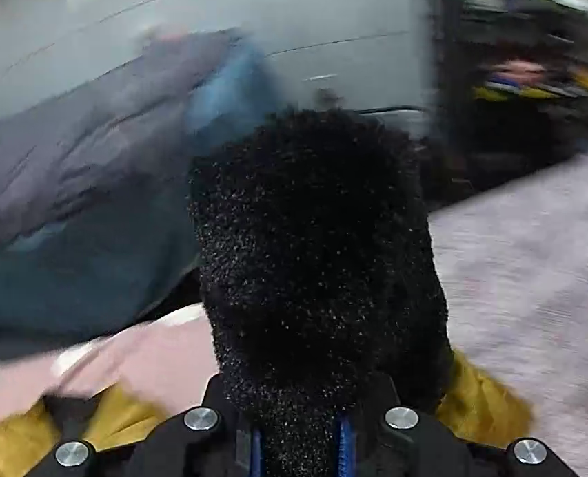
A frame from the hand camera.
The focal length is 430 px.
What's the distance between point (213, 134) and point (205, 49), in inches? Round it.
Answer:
approximately 14 in
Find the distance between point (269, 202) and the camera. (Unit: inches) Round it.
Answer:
approximately 4 in
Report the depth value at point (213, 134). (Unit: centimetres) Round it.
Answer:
approximately 89 cm
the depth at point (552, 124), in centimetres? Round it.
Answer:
approximately 75 cm
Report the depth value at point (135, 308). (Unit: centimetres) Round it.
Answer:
approximately 116 cm
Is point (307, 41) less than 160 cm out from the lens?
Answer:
yes
